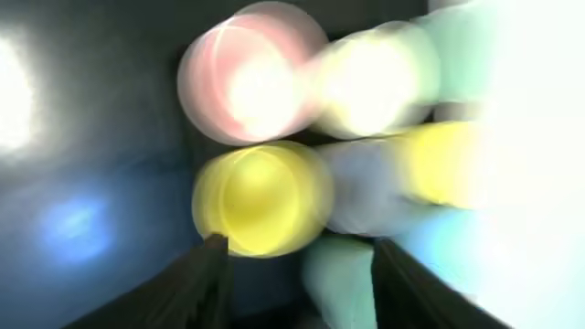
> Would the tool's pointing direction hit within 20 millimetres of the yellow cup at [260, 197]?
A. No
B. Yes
A.
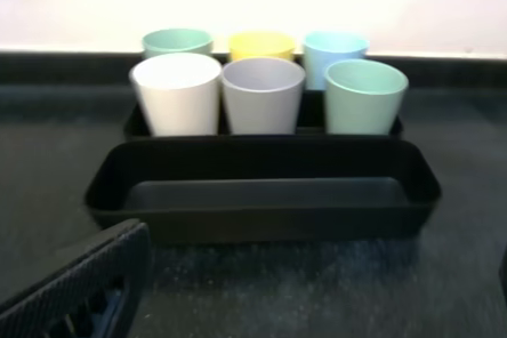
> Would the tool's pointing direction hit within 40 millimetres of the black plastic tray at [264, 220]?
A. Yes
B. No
B.
